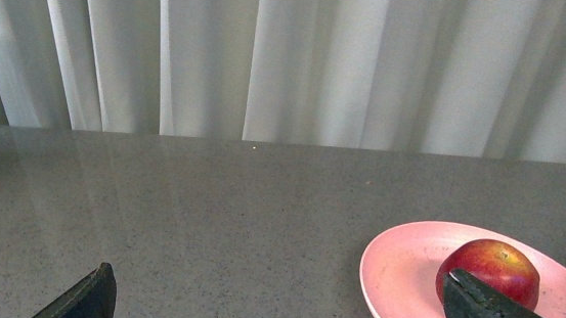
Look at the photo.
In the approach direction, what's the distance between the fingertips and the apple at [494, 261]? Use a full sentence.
In the pointing direction, the distance still to close between the jaws and the apple at [494, 261] is 205 millimeters.

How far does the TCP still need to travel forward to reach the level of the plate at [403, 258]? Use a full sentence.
In the pointing direction, the distance still to close between the jaws and the plate at [403, 258] is 289 millimeters.

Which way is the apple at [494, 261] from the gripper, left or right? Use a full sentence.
In the photo, the apple at [494, 261] is found to the right of the gripper.

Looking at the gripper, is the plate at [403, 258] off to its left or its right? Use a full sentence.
To center on the plate at [403, 258], the arm must translate right.

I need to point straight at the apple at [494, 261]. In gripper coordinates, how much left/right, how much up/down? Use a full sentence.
The alignment correction needed for the apple at [494, 261] in the gripper's frame is 220 millimeters to the right and 162 millimeters down.

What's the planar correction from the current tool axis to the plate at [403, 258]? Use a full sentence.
To line the gripper up with the plate at [403, 258] in its own frame, it should move 181 millimeters to the right and 226 millimeters down.

